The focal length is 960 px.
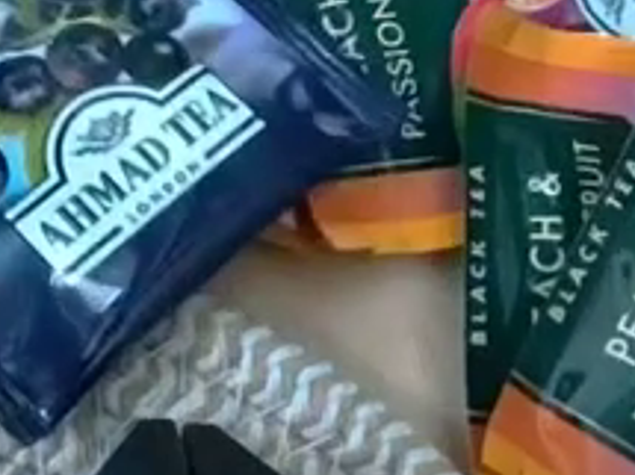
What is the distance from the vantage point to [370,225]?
0.126 m

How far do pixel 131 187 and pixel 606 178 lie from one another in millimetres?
61

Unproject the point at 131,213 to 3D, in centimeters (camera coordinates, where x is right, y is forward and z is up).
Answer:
(-2.2, 11.0, 0.3)

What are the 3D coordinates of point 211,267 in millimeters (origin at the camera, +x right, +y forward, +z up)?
(-13, 112, -3)

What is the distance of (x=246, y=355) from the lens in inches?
4.68

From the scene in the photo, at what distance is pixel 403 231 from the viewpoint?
12.7 cm

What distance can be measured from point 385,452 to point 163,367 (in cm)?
2.8

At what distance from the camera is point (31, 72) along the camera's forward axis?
0.113 meters

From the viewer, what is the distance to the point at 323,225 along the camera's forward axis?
0.124 meters

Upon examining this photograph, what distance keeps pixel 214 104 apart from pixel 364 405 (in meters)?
0.041

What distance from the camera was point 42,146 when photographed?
0.110 meters

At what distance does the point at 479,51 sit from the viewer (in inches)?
5.36

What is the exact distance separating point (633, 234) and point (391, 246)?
0.097 ft

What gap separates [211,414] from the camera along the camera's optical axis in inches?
4.50

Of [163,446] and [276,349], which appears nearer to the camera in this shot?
[163,446]

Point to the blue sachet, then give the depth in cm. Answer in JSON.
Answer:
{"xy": [13, 81], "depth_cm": 11.2}
